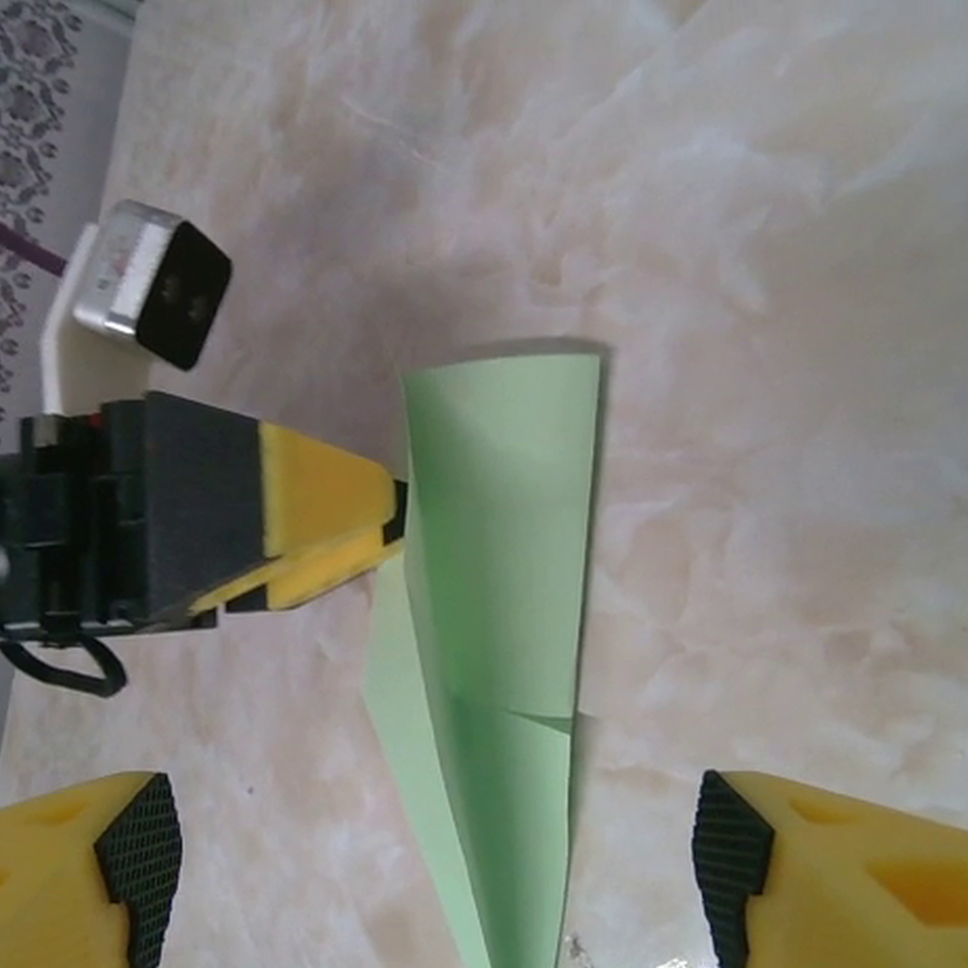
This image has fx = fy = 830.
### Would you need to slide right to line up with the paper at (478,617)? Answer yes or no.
Yes

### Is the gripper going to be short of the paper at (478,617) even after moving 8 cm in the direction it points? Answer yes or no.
Yes

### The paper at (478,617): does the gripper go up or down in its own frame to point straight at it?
Down

